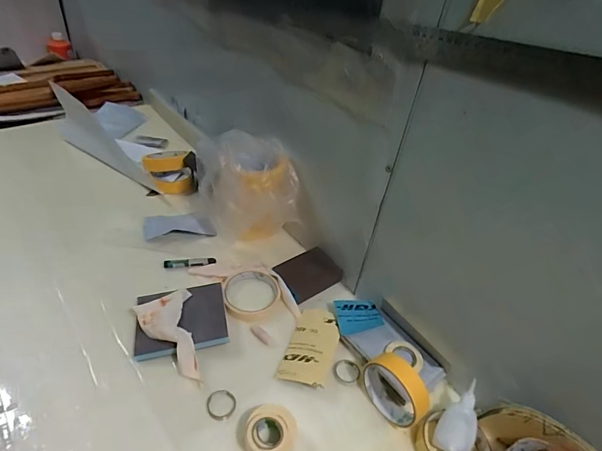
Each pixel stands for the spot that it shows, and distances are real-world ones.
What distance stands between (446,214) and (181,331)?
0.391 m

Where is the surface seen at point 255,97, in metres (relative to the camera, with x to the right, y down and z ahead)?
(-0.175, -0.493, 1.544)

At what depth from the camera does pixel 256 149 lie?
671 mm

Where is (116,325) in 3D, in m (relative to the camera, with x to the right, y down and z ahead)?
(-0.256, 0.139, 0.556)

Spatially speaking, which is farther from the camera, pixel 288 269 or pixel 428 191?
pixel 288 269

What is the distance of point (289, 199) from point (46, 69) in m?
1.097

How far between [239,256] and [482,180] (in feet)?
1.278

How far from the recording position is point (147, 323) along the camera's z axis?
1.744 ft

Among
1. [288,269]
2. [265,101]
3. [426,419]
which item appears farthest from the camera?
[265,101]

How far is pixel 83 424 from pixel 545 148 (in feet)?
1.995

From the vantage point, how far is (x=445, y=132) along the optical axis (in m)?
0.476

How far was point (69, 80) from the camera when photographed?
1.211 metres

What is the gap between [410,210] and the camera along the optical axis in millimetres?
571

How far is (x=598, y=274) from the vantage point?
51.0 cm

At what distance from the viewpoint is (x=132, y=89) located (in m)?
1.165

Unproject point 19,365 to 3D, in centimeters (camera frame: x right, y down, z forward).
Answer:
(-35.2, 17.5, 50.1)

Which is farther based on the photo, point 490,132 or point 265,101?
point 265,101

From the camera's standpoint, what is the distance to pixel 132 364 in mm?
513

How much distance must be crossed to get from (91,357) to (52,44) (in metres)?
1.530

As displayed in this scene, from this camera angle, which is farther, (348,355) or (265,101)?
(265,101)

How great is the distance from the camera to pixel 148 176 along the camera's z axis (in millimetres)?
817

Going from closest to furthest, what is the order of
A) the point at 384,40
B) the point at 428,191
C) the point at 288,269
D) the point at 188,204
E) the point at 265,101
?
the point at 384,40 → the point at 428,191 → the point at 288,269 → the point at 188,204 → the point at 265,101

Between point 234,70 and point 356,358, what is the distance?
111.7 cm
